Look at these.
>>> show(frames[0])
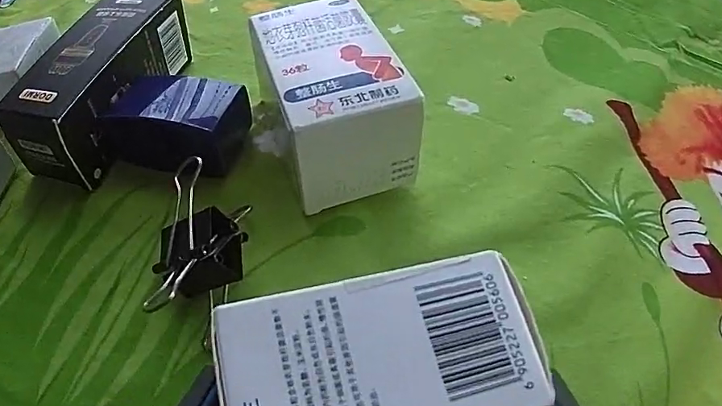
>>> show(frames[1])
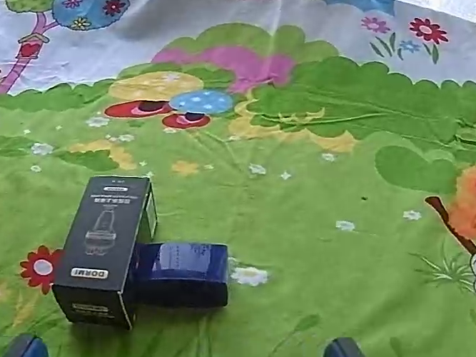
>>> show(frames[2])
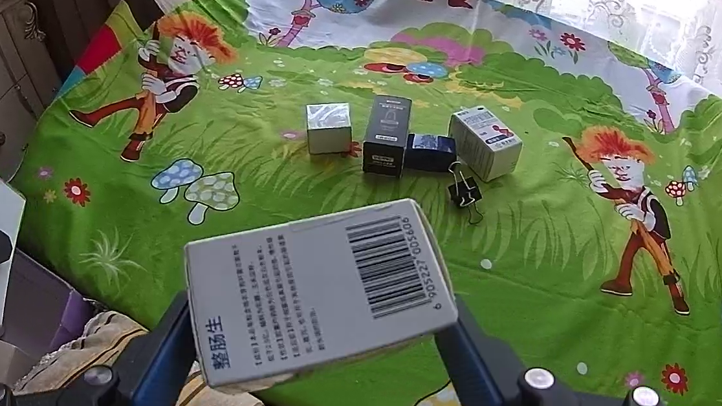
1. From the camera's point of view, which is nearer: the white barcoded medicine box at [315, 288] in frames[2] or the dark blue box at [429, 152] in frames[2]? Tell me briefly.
The white barcoded medicine box.
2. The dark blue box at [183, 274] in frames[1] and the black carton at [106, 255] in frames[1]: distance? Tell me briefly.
approx 4.1 centimeters
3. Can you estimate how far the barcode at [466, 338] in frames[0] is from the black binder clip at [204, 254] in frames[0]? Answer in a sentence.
I'd say 7.4 centimeters.
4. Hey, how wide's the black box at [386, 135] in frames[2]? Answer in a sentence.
It's about 3.9 centimeters across.
